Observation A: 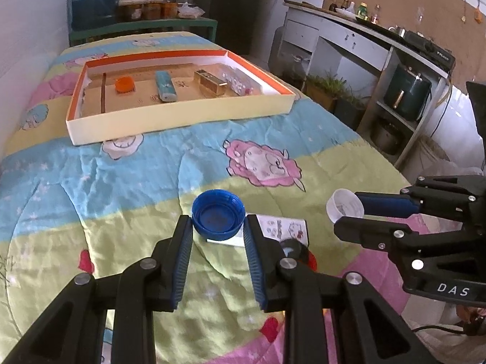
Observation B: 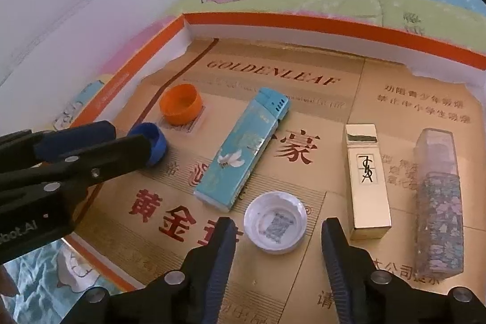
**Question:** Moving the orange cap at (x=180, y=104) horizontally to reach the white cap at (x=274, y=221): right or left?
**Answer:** Right.

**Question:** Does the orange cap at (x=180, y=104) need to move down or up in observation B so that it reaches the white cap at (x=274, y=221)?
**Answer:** Down.

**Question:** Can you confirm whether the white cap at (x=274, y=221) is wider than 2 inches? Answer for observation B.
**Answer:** No.

